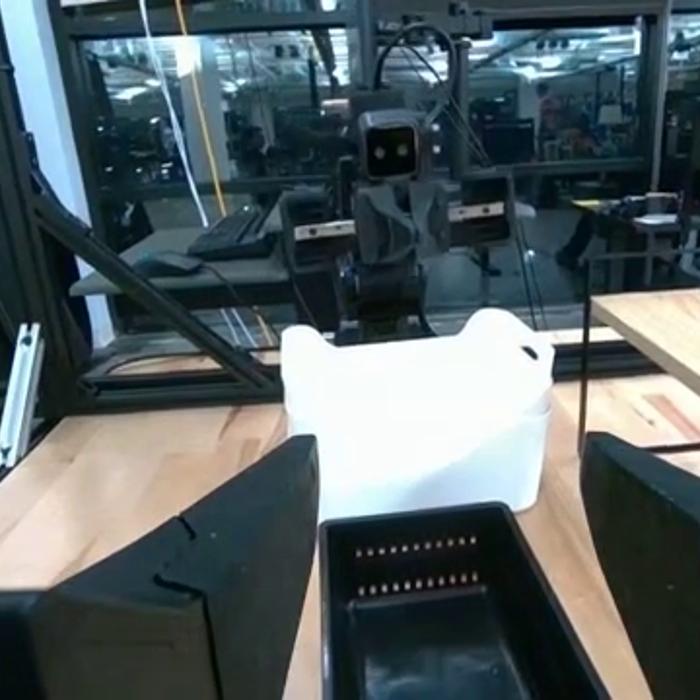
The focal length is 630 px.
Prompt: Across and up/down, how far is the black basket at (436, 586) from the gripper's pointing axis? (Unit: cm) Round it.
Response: 1 to the right / 21 down

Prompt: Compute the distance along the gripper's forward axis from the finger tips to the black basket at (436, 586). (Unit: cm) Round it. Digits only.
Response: 21

